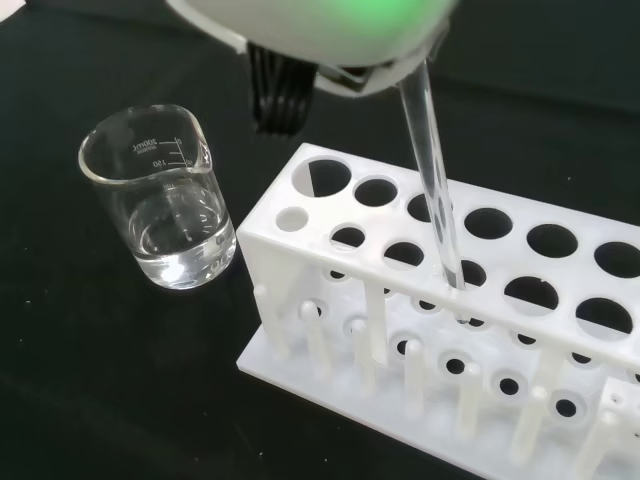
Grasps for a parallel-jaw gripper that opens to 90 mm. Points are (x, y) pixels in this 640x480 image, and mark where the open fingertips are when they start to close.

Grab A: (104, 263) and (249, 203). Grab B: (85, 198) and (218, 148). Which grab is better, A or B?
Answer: B

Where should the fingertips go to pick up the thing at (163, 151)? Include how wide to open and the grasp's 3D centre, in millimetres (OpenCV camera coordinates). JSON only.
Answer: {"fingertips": [[82, 210], [228, 152]], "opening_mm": 89, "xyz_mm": [-97, -35, 358]}

